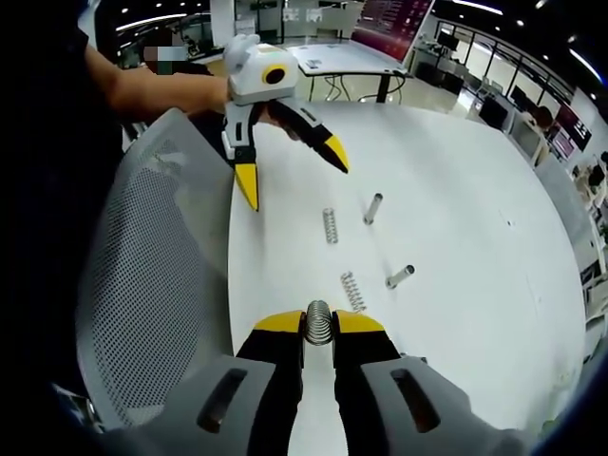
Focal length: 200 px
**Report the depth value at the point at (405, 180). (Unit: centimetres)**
The depth is 34.8 cm.

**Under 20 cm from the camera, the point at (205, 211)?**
no

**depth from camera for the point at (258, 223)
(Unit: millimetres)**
291 mm, roughly.

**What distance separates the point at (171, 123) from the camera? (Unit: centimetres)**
The camera is 21.4 cm from the point at (171, 123).

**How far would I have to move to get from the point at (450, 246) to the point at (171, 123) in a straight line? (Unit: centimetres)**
Roughly 47.6 cm in a straight line.

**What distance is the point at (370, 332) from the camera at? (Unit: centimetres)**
Around 7.8 cm.

